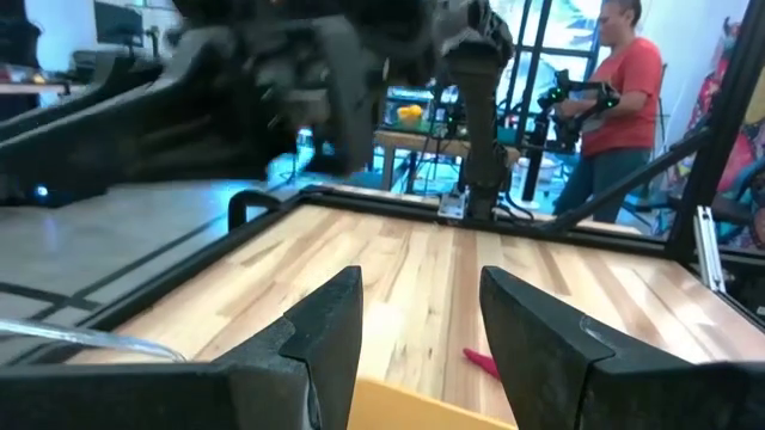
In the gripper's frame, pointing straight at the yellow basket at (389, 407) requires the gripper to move down.
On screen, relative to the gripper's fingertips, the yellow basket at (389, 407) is lower.
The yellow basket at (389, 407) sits 16 cm from the gripper's fingertips.
